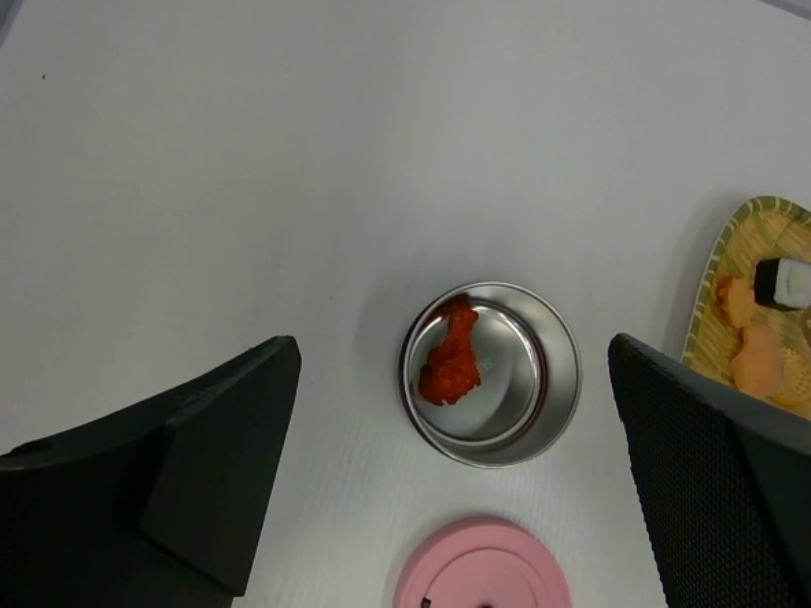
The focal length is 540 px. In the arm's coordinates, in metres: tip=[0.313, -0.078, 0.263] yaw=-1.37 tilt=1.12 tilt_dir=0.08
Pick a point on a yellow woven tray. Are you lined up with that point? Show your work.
Yellow woven tray: pixel (770, 227)
Where the gripper would land if lowered vertically: (372, 385)
Gap right in the picture ~ 0.333 m
Gap up in the picture ~ 0.135 m
Picture right, in the arm's axes = (cos(yaw), sin(yaw)) = (cos(-1.37), sin(-1.37)) = (0.199, -0.980)
Picture up, in the arm's axes = (-sin(yaw), cos(yaw)) = (0.980, 0.199)
Move = gap right * picture right + gap up * picture up = 0.333 * (0.199, -0.980) + 0.135 * (0.980, 0.199) = (0.199, -0.299) m
Goal = tip + move = (0.313, -0.078) + (0.199, -0.299) = (0.512, -0.377) m
Distance to move = sqrt(0.199**2 + (-0.299)**2) = 0.359 m
Lined up (within 0.02 m)? 0.359 >= 0.02, so no
